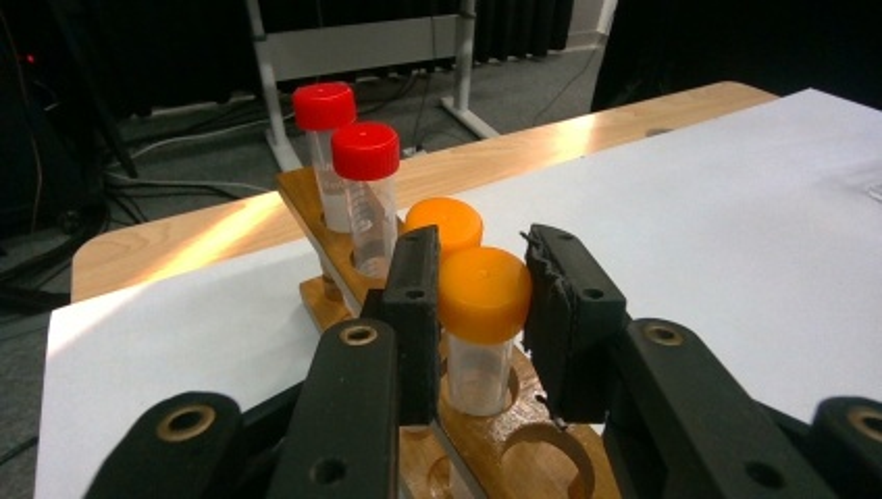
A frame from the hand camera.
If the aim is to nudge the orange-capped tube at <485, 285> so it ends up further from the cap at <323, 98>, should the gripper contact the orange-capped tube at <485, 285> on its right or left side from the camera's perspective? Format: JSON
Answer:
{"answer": "left"}
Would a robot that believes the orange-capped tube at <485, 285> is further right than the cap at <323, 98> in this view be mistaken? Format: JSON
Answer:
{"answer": "no"}
